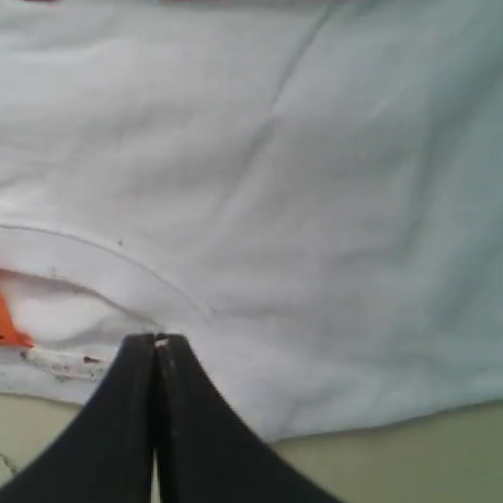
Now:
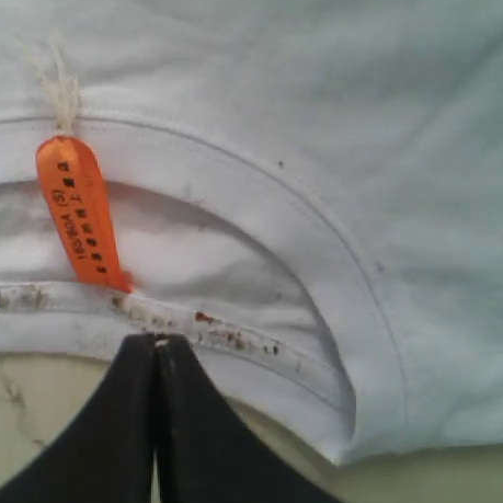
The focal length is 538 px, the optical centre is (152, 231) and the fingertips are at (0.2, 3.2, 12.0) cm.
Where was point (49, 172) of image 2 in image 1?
out of view
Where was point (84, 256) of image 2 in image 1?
out of view
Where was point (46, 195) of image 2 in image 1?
out of view
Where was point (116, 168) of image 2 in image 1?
out of view
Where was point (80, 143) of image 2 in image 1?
out of view
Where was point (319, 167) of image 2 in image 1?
[150, 242]
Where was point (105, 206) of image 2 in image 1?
out of view
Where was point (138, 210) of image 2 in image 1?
[25, 285]
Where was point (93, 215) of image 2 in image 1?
out of view
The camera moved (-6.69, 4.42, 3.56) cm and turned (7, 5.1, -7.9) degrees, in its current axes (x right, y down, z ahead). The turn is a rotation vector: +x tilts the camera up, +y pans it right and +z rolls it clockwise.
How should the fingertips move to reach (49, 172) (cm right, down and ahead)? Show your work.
Same point in image 1: out of view, so can't triangulate
Depth by eye ≈ 14.5 cm
Right of the camera = (x − centre x) × depth / focal length = (49 − 152) × 14.5 / 538 = -2.8 cm
Down from the camera = (y − centre y) × depth / focal length = (172 − 231) × 14.5 / 538 = -1.6 cm
Offset = (right, down, depth) − fingertips = (-2.8, -1.6, 14.5) − (0.2, 3.2, 12.0) = (-3.0, -4.8, 2.5) cm
If I closed now, would that point be between the fingertips? no
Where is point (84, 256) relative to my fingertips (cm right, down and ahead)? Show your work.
Same point in image 1: out of view, so can't triangulate
Depth by eye ≈ 15.6 cm
Right of the camera = (x − centre x) × depth / focal length = (84 − 152) × 15.6 / 538 = -2.0 cm
Down from the camera = (y − centre y) × depth / focal length = (256 − 231) × 15.6 / 538 = 0.7 cm
Offset = (right, down, depth) − fingertips = (-2.0, 0.7, 15.6) − (0.2, 3.2, 12.0) = (-2.2, -2.5, 3.6) cm
If I closed now, would that point be between the fingertips? no
